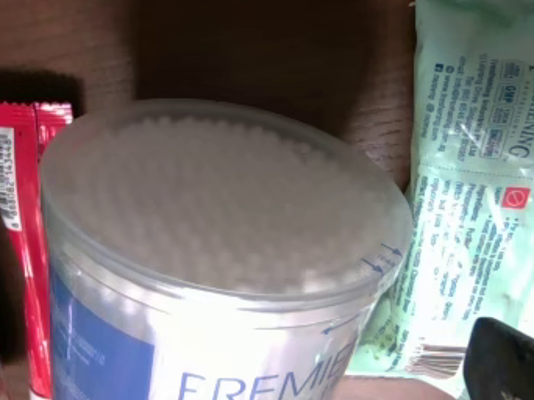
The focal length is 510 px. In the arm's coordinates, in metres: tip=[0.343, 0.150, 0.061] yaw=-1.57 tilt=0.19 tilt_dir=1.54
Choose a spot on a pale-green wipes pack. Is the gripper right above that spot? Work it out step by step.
Pale-green wipes pack: pixel (519, 169)
Going straight down, the gripper lands at: (200, 368)
Gap right in the picture ~ 0.063 m
Gap up in the picture ~ 0.028 m
Picture right, in the arm's axes = (cos(yaw), sin(yaw)) = (cos(-1.57), sin(-1.57)) = (0.001, -1.000)
Picture up, in the arm's axes = (-sin(yaw), cos(yaw)) = (1.000, 0.001)
Move = gap right * picture right + gap up * picture up = 0.063 * (0.001, -1.000) + 0.028 * (1.000, 0.001) = (0.028, -0.063) m
Goal = tip + move = (0.343, 0.150) + (0.028, -0.063) = (0.371, 0.087) m
Distance to move = sqrt(0.028**2 + (-0.063)**2) = 0.069 m
Lined up (within 0.02 m)? 0.069 >= 0.02, so no
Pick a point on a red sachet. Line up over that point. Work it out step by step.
Red sachet: pixel (24, 208)
Going straight down, the gripper lands at: (200, 368)
Gap right in the picture ~ -0.067 m
Gap up in the picture ~ -0.001 m
Picture right, in the arm's axes = (cos(yaw), sin(yaw)) = (cos(-1.57), sin(-1.57)) = (0.001, -1.000)
Picture up, in the arm's axes = (-sin(yaw), cos(yaw)) = (1.000, 0.001)
Move = gap right * picture right + gap up * picture up = -0.067 * (0.001, -1.000) + (-0.001) * (1.000, 0.001) = (-0.001, 0.067) m
Goal = tip + move = (0.343, 0.150) + (-0.001, 0.067) = (0.342, 0.217) m
Distance to move = sqrt((-0.001)**2 + 0.067**2) = 0.067 m
Already lined up (within 0.02 m)? 0.067 >= 0.02, so no
